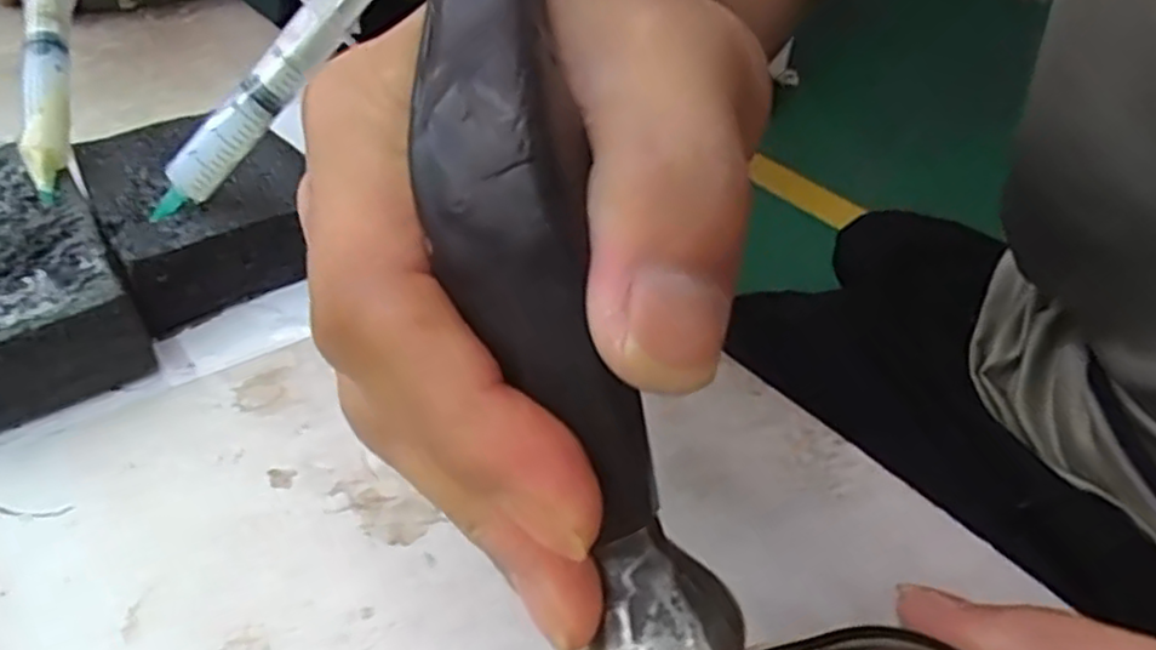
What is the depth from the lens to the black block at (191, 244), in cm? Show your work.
Edges: (105, 243), (304, 160)
True span parallel to the image plane ≈ 8.7 cm
Apparent span = √((304 − 105)² + (243 − 160)²) = 216 px
Focal length ≈ 830 px
Distance = focal length × true span ÷ apparent span = 830 × 8.7 ÷ 216 = 33.4 cm
